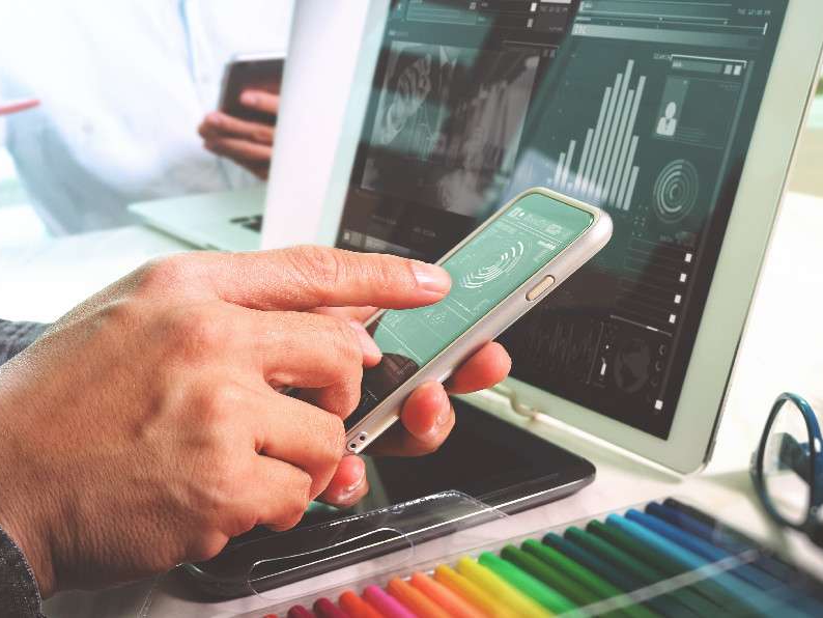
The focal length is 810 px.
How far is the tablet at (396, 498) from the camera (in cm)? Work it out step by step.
Opposite edges: (177, 579), (577, 454)
True size ≈ 21.1 cm
Size in pixels = √((577 - 177)² + (579 - 454)²) = 419 px
Distance from the camera = focal length · true size / size in pixels = 810 · 21.1 / 419 = 40.8 cm
